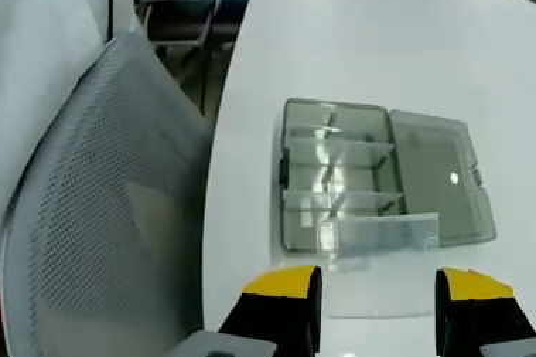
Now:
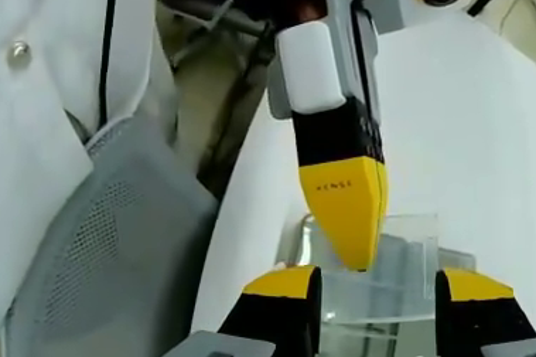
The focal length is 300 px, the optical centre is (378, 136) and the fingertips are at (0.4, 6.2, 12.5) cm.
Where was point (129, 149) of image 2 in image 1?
[127, 52]
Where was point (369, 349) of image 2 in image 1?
[384, 231]
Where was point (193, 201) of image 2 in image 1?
[189, 119]
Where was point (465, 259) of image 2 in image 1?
[458, 128]
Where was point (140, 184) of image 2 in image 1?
[139, 89]
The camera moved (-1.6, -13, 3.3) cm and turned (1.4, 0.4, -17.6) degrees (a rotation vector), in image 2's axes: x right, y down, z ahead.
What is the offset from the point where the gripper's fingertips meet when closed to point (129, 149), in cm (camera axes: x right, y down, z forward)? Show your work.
In image 1: (127, 52)
Lens distortion: too large to triangulate
Depth by eye ≈ 14.4 cm
Right of the camera ≈ -16.0 cm
Down from the camera ≈ 0.9 cm
From the fingertips = (right, down, depth) − fingertips = (-16.0, 0.9, 14.4) − (0.4, 6.2, 12.5) = (-16.4, -5.3, 1.9) cm
Between the fingers? no
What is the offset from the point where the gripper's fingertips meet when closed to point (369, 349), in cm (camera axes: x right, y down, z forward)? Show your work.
In image 1: (384, 231)
Lens distortion: too large to triangulate
Depth by eye ≈ 26.8 cm
Right of the camera ≈ -0.9 cm
Down from the camera ≈ 23.2 cm
From the fingertips = (right, down, depth) − fingertips = (-0.9, 23.2, 26.8) − (0.4, 6.2, 12.5) = (-1.3, 17.0, 14.3) cm
Between the fingers? no
